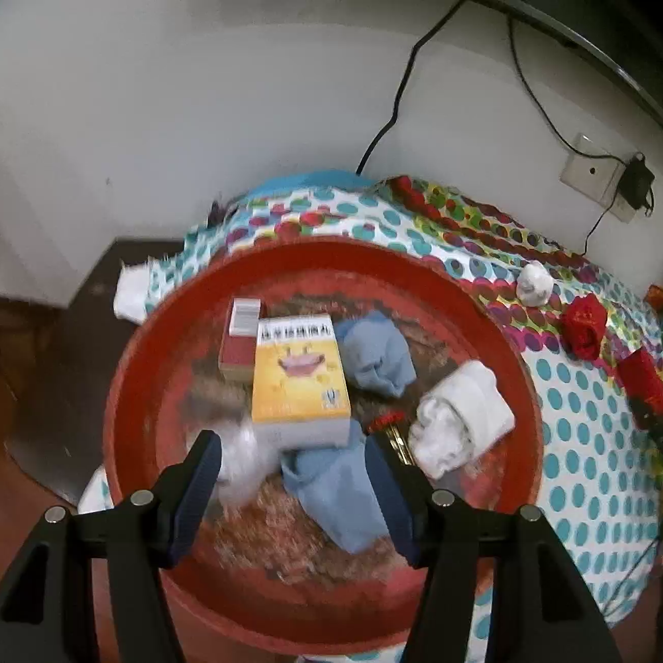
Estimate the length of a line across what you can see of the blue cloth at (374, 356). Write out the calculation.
Real size ≈ 6.2 cm
Edges: (364, 317), (386, 396)
Apparent size = √((386 - 364)² + (396 - 317)²) = 82 px
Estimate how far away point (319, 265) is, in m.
0.297
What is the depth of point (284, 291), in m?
0.292
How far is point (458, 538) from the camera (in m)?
0.057
